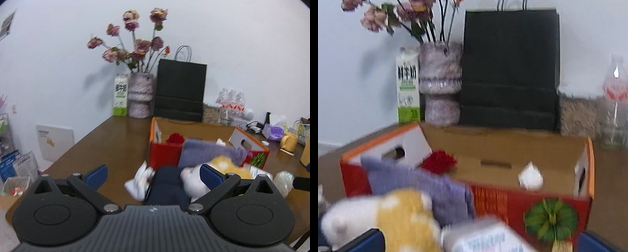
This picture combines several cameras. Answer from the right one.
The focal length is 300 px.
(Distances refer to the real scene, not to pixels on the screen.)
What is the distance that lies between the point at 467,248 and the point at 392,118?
0.865 meters

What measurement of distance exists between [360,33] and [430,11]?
0.435 metres

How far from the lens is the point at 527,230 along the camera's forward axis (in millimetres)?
304

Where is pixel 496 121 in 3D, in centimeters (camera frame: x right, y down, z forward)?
(6.2, -1.2, 78.3)

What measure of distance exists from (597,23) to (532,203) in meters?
0.633

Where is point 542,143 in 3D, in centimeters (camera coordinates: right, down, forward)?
(12.1, 2.9, 50.7)

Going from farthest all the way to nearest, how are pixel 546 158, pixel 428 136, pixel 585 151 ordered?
pixel 428 136, pixel 546 158, pixel 585 151

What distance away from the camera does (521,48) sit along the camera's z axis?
72.2 centimetres

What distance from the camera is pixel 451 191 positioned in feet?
0.922

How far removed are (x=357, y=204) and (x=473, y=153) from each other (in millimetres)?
308

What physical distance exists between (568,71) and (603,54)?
0.111 metres

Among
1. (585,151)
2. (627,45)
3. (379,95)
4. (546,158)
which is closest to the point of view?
(585,151)

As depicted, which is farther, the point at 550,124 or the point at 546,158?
the point at 550,124

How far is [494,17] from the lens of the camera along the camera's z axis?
73.7 cm

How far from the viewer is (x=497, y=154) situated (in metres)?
0.544

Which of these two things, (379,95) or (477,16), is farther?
(379,95)

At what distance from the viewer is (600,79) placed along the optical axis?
29.93 inches

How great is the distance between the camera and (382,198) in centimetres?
29.0

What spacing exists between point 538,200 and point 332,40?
1.115 m

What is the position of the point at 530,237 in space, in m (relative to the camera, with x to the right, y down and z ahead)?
(0.064, 0.122, 0.305)

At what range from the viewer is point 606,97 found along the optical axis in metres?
0.697

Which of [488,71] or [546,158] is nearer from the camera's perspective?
[546,158]

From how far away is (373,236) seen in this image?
0.112m
